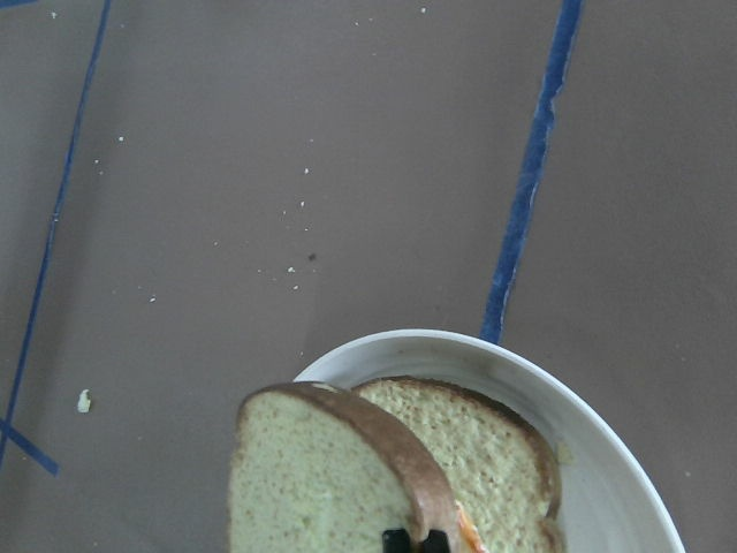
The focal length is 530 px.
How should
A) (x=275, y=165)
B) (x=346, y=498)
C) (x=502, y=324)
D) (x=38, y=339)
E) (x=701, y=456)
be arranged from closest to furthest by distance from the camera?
(x=346, y=498)
(x=701, y=456)
(x=502, y=324)
(x=275, y=165)
(x=38, y=339)

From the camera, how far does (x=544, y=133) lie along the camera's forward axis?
0.23m

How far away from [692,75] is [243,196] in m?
0.24

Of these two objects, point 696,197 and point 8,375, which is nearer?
point 696,197

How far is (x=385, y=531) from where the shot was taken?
14.6 centimetres

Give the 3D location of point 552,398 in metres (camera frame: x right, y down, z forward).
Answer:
(0.066, 0.045, 0.194)

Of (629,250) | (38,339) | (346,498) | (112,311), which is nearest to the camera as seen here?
(346,498)

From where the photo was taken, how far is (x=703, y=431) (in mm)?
186

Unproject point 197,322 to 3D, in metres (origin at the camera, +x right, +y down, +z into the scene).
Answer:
(-0.110, 0.030, 0.340)

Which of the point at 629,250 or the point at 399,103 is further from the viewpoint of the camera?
the point at 399,103

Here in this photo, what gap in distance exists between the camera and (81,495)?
0.39 m

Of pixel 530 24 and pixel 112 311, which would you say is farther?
pixel 112 311

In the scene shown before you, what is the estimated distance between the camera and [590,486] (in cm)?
19.4

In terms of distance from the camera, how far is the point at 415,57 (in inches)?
10.74

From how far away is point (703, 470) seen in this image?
185mm

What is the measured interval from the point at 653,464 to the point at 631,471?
2.1 cm

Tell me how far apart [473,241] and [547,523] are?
118 mm

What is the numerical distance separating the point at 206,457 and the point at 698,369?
0.26 meters

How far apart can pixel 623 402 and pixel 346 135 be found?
0.19 m

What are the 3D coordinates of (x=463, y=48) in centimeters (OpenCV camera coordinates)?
(4.5, -10.9, 25.8)

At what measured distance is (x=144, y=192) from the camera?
0.39 metres

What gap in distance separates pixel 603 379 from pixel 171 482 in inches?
10.50

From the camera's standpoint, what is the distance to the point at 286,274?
303 mm
